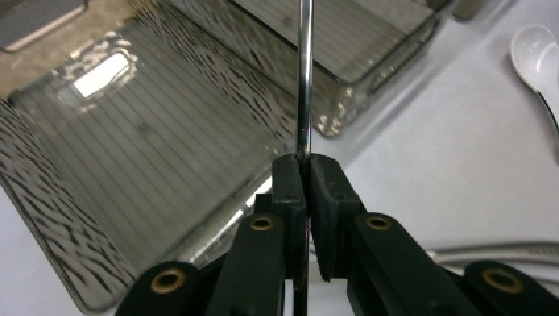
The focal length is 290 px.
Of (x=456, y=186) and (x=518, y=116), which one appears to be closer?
(x=456, y=186)

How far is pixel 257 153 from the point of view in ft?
0.796

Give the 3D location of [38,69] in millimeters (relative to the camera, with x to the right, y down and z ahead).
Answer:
(-238, -88, 281)

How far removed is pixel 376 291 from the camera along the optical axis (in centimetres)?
6.2

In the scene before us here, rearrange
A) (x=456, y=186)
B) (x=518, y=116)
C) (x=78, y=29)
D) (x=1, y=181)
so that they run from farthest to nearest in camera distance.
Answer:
(x=78, y=29) → (x=518, y=116) → (x=456, y=186) → (x=1, y=181)

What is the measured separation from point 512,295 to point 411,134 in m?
0.214

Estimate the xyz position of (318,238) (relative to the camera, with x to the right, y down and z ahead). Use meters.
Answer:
(0.012, 0.024, 0.086)

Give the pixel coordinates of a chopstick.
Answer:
(303, 79)

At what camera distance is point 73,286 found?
13.8 centimetres

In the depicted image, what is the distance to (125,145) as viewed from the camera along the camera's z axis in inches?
9.73

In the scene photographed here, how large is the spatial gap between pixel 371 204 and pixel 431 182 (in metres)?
0.054

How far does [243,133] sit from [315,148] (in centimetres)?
6.4

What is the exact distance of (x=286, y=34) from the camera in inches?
11.63

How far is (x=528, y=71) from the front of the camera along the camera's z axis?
26.8 centimetres

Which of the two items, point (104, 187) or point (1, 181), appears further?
point (104, 187)

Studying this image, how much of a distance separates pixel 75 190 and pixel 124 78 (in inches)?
4.53

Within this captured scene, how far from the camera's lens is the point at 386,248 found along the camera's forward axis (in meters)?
0.062

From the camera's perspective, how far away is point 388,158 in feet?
0.784
